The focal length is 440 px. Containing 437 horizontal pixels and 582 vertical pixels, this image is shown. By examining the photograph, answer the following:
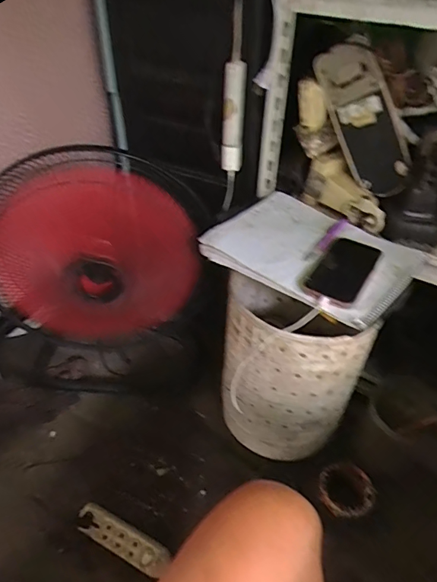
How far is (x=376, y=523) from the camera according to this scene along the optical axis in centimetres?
81.2

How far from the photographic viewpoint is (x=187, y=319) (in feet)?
3.26

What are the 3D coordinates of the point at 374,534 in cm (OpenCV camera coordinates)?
(28.2, 44.0, 80.0)

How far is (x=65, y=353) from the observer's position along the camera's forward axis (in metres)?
1.13

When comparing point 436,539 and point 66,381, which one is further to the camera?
point 66,381

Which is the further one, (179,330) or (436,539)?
(179,330)

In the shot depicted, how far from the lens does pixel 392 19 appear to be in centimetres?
64.3

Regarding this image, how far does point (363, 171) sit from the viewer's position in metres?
0.80

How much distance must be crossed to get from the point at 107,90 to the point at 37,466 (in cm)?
74.9

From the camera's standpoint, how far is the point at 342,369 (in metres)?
0.72

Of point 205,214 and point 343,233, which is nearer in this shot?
point 343,233

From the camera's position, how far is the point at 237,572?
40.2 cm

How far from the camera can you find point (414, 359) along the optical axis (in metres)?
1.01

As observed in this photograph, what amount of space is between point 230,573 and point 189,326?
0.63 m

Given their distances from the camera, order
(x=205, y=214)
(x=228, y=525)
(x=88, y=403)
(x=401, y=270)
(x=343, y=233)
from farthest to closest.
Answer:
(x=88, y=403)
(x=205, y=214)
(x=343, y=233)
(x=401, y=270)
(x=228, y=525)

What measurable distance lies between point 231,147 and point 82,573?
0.77 metres

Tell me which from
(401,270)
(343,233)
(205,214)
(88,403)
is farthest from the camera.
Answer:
(88,403)

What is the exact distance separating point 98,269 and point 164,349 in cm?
32.0

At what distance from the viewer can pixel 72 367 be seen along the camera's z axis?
106.5 cm

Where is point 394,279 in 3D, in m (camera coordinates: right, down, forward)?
(0.269, -0.018, 0.679)

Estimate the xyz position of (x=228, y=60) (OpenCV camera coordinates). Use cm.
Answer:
(1.7, -38.0, 73.3)

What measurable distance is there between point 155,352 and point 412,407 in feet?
1.80

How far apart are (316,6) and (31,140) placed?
519 millimetres
